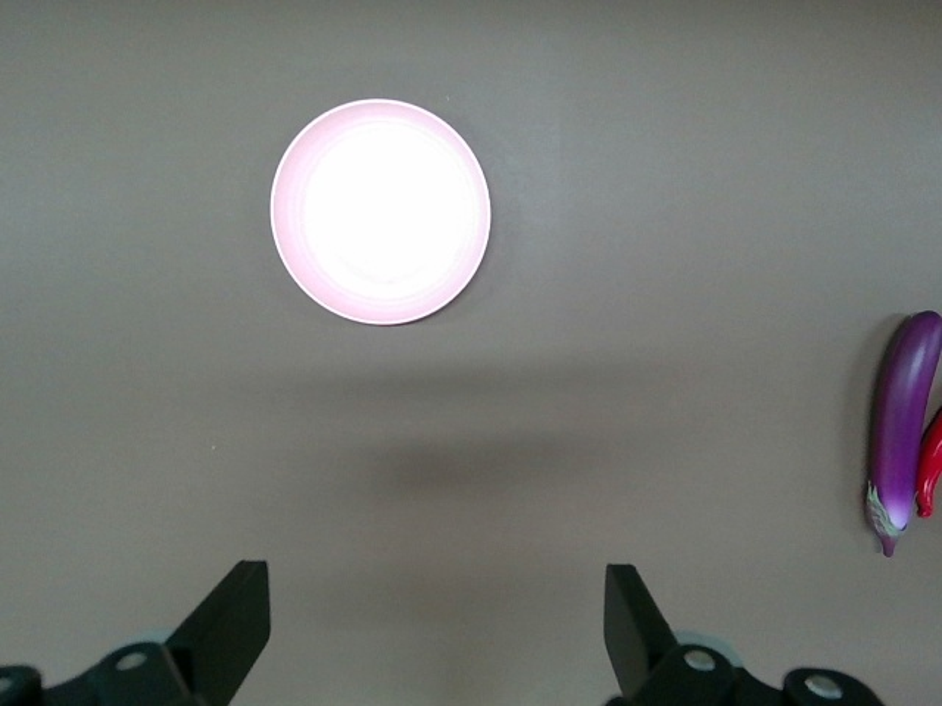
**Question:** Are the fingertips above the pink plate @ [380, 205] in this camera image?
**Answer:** No.

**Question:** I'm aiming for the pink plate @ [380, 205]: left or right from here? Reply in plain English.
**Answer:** Left, that's it.

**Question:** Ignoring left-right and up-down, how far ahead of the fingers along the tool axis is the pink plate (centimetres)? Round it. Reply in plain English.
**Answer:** 38 cm.

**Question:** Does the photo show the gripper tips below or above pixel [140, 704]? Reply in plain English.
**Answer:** In the photo, the gripper tips are above pixel [140, 704].

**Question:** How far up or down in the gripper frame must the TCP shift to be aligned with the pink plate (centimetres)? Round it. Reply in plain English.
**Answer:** It's 17 cm up.

